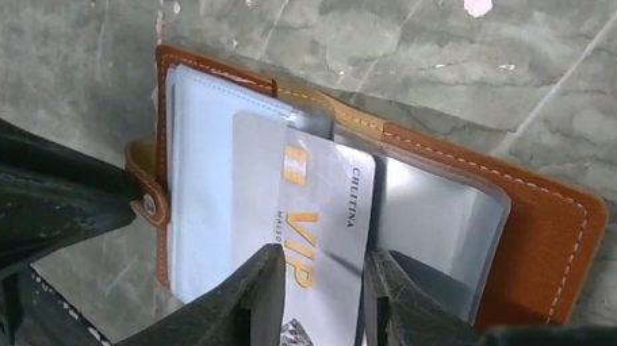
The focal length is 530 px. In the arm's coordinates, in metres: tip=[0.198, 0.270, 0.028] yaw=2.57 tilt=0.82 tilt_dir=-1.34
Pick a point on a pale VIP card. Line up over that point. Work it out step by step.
Pale VIP card: pixel (302, 198)
Where the gripper would land: (341, 246)
Offset right in the picture ~ -0.015 m
Offset up in the picture ~ 0.011 m
Picture right, in the arm's axes = (cos(yaw), sin(yaw)) = (cos(2.57), sin(2.57)) = (-0.841, 0.541)
Picture up, in the arm's axes = (-sin(yaw), cos(yaw)) = (-0.541, -0.841)
Move = offset right * picture right + offset up * picture up = -0.015 * (-0.841, 0.541) + 0.011 * (-0.541, -0.841) = (0.007, -0.017) m
Target = tip + move = (0.198, 0.270) + (0.007, -0.017) = (0.205, 0.253) m
Length of the move = sqrt(0.007**2 + (-0.017)**2) = 0.018 m
Lined up before the move (within 0.02 m)? 0.018 < 0.02, so yes
